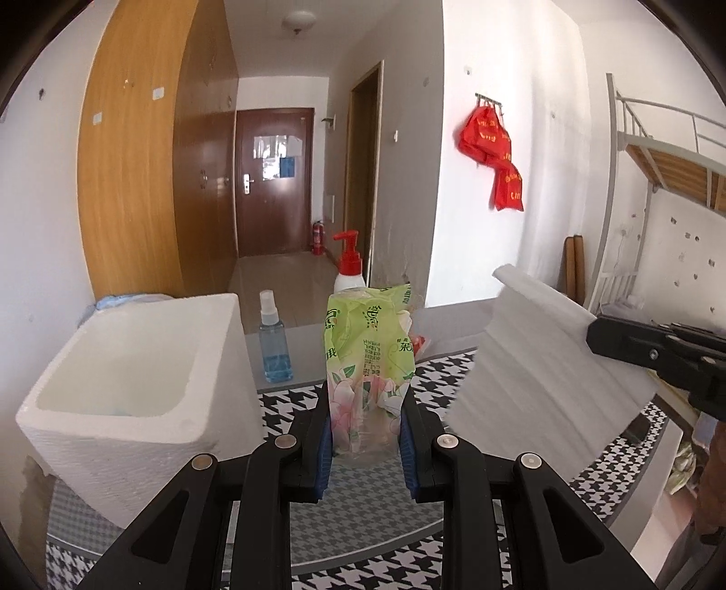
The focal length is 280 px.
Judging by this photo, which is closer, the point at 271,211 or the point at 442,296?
the point at 442,296

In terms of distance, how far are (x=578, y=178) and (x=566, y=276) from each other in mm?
845

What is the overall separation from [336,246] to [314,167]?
1.218 metres

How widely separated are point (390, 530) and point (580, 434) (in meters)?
0.179

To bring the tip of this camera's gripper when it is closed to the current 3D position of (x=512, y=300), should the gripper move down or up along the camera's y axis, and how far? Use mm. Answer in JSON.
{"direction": "up", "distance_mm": 43}

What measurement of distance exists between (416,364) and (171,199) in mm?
1234

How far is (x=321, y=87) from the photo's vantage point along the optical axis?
9.037 ft

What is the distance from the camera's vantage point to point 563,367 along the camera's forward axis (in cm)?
12.2

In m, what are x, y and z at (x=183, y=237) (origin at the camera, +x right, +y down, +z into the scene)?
(-0.899, -0.386, 1.130)

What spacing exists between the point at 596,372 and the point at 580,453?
0.050 metres

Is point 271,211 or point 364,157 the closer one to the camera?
point 364,157

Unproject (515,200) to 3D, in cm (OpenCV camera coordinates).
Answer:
(85.8, -65.6, 132.7)

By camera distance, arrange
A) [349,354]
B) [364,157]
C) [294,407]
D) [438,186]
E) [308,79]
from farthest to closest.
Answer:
[308,79], [364,157], [438,186], [294,407], [349,354]

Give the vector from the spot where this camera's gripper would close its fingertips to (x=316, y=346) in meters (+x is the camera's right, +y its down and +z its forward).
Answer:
(-0.080, 0.015, 0.325)

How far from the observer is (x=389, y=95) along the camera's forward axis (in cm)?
148.5

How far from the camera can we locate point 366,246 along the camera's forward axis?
8.351 ft

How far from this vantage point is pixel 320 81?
106.68 inches

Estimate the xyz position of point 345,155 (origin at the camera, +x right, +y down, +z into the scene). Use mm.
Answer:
(-196, -1603, 2473)

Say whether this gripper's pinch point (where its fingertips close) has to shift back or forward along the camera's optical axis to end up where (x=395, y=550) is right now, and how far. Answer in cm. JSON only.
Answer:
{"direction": "forward", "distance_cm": 4.6}

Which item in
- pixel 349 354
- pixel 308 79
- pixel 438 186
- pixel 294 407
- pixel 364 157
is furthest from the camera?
pixel 308 79

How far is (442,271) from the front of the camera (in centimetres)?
148.9

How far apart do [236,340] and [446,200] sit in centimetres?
134.6

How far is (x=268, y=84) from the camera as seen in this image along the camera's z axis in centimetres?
251.5

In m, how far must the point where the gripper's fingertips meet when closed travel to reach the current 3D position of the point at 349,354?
0.029

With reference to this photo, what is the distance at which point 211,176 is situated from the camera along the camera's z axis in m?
1.728

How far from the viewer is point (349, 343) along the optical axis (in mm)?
113

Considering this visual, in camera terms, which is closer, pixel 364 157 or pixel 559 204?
pixel 559 204
